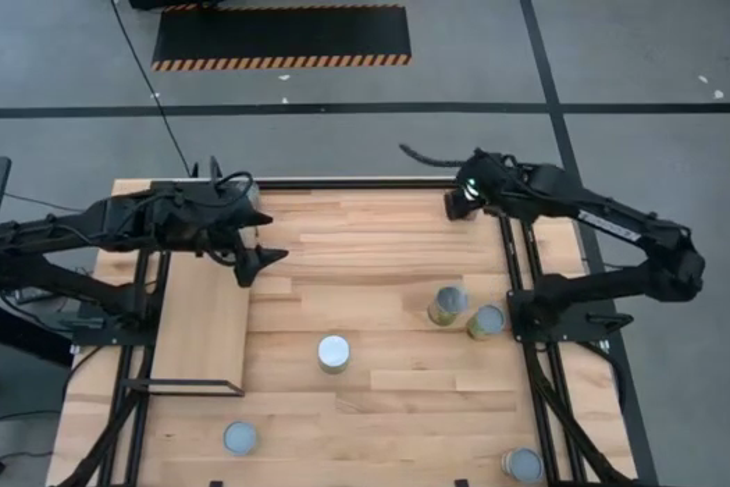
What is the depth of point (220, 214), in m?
0.663
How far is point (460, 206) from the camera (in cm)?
87.0
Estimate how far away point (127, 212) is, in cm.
60.7
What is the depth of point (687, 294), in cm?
67.9
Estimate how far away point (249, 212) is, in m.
0.662
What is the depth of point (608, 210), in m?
0.673
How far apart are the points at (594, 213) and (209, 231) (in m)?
0.583
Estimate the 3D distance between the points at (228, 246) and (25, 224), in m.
0.286
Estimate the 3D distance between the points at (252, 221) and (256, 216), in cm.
1.4
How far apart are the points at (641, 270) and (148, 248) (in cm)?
79.3
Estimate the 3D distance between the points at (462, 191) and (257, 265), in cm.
44.3
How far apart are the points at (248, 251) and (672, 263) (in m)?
0.627
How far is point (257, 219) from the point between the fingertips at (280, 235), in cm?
5.0
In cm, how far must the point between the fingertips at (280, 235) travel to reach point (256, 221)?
5.1
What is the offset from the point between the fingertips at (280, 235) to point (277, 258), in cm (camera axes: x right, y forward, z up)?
0.0, -3.7, -3.8
